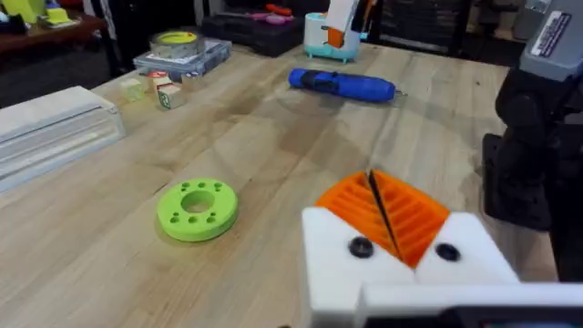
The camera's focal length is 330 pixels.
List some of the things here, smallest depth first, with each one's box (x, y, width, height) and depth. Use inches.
1. green round disc: [157, 179, 81, 62]; 15.3 in
2. white rectangular box: [0, 87, 125, 104]; 17.4 in
3. wooden toy block: [158, 85, 29, 24]; 22.7 in
4. wooden toy block: [120, 78, 25, 24]; 23.4 in
5. blue electric screwdriver: [289, 68, 112, 34]; 24.3 in
6. wooden toy block: [145, 70, 23, 23]; 24.5 in
7. wooden toy block: [181, 73, 21, 19]; 24.9 in
8. tape roll: [150, 31, 54, 28]; 26.5 in
9. clear plastic case: [134, 38, 98, 44]; 28.9 in
10. black tool case: [201, 15, 103, 42]; 30.8 in

